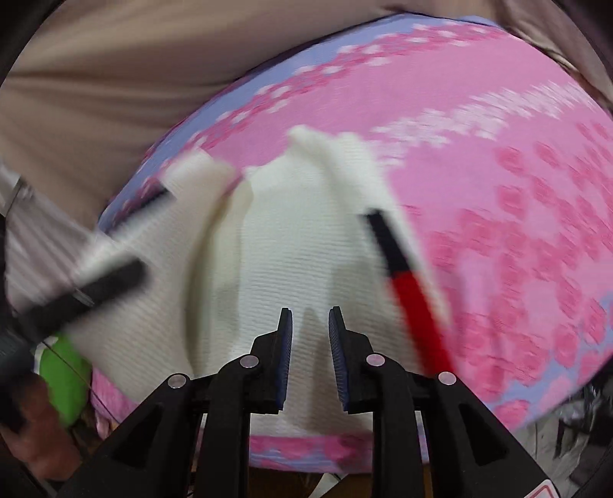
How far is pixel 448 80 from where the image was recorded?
0.21 metres

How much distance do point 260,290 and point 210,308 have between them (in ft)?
0.18

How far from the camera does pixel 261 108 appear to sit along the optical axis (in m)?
0.36

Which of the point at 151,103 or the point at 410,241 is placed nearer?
the point at 410,241

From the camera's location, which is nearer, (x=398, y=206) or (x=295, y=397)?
(x=295, y=397)

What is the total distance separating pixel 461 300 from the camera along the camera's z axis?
14.3cm

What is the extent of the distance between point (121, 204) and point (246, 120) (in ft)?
1.65

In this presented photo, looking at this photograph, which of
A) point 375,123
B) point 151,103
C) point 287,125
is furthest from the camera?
point 151,103

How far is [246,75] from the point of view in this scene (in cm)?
51.1

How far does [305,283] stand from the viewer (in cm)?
18.7

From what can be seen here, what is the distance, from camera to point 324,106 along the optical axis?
28.7 centimetres

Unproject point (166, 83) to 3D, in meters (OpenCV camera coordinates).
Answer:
(-0.396, -0.487, 0.436)

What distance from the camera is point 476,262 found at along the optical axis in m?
0.15

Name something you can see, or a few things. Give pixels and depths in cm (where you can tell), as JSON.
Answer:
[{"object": "beige sheet", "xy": [114, 77]}, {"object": "mat", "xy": [479, 161], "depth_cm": 16.9}, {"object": "garment", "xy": [290, 237], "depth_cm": 20.7}]

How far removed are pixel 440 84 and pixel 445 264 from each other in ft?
0.85

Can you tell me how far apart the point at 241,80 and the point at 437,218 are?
0.64m

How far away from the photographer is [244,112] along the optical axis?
38.3 centimetres

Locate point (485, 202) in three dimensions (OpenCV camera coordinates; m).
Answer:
(0.152, -0.047, 0.156)
